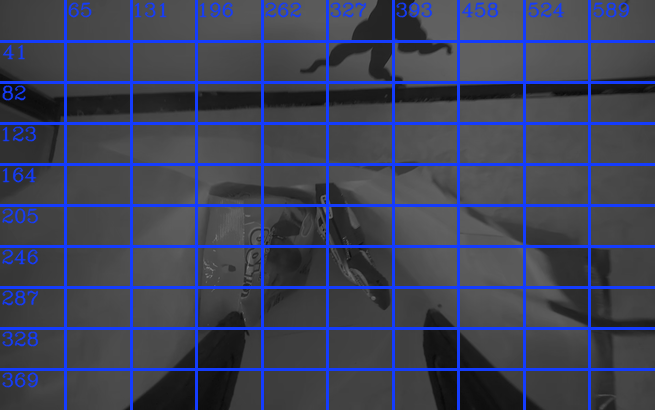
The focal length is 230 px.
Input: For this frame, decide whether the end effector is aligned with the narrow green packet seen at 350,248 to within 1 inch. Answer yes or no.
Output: no
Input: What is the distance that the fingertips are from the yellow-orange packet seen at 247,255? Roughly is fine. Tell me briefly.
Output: 6 inches away.
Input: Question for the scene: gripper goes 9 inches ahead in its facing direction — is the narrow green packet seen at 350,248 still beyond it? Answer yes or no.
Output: no
